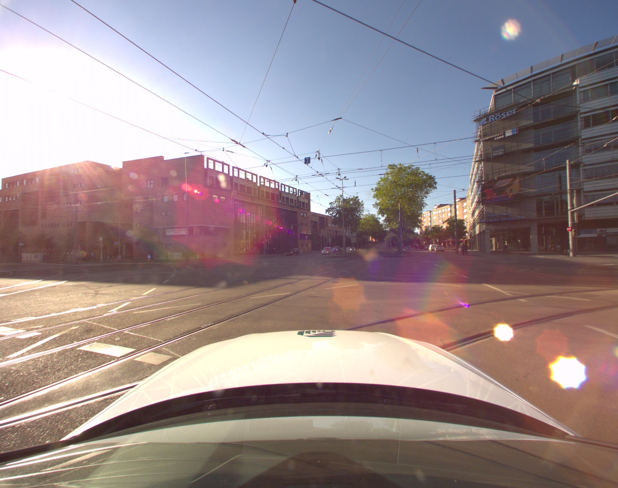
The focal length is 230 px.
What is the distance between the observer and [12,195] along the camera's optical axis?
59.0 metres

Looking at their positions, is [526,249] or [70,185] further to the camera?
[70,185]

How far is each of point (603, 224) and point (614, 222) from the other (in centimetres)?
93

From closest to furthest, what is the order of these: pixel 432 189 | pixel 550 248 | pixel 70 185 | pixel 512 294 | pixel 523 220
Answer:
pixel 512 294 → pixel 523 220 → pixel 550 248 → pixel 432 189 → pixel 70 185

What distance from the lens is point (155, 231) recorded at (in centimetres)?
4145

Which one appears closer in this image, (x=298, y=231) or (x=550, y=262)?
(x=550, y=262)

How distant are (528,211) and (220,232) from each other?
54.2 meters

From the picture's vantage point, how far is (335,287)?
9.05 meters

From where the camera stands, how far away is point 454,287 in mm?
8336

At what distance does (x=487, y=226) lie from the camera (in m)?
36.5

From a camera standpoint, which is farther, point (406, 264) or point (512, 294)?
point (406, 264)

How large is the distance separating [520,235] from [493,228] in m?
3.99

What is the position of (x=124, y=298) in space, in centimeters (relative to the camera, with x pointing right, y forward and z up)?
(-670, 819, -196)

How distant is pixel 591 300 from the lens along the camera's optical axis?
6.10m

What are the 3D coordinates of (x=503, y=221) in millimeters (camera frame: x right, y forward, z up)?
(28729, 34955, 3186)

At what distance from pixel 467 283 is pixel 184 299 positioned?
1049cm

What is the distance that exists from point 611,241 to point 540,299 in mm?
38349

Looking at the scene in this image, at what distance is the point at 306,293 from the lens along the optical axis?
809cm

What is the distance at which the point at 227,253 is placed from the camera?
49584mm

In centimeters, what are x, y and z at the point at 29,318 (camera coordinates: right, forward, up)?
(-725, 591, -193)

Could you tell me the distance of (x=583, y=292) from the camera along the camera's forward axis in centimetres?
706

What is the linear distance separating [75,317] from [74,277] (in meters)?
14.8

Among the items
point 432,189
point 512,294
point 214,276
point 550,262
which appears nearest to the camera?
point 512,294
